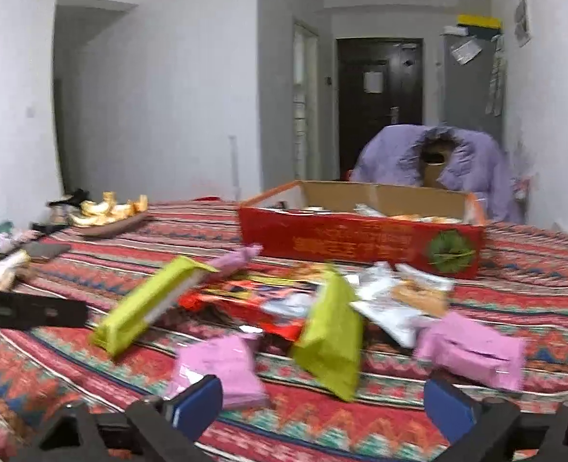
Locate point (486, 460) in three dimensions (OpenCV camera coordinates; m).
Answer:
(0.041, 0.046, 0.053)

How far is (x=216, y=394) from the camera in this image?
0.390ft

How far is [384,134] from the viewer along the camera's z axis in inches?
52.56

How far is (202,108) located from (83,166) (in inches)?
76.03

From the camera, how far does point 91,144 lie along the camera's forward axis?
3.719 m

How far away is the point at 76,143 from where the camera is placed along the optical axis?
3817mm

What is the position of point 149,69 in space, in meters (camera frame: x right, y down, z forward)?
(-1.357, -1.643, 3.139)

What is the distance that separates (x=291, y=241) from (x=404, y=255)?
0.487ft

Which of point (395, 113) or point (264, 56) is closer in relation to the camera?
point (264, 56)

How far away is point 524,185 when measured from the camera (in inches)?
67.20

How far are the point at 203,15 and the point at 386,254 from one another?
321.9cm

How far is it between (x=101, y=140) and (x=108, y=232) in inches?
141.61

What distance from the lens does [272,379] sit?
0.845 ft

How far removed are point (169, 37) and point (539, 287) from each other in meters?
3.551

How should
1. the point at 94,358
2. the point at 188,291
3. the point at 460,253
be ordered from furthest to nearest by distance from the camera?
the point at 460,253
the point at 188,291
the point at 94,358

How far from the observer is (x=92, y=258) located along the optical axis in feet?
1.874

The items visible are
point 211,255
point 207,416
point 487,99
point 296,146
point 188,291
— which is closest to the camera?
point 207,416

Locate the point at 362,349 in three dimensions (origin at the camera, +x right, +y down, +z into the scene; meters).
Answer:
(0.065, 0.099, 0.284)

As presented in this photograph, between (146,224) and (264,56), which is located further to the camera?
(264,56)

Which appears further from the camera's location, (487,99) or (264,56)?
(264,56)

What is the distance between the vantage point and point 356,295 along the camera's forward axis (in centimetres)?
32.6

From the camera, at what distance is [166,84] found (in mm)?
3115

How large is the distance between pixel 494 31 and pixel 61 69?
4750 mm
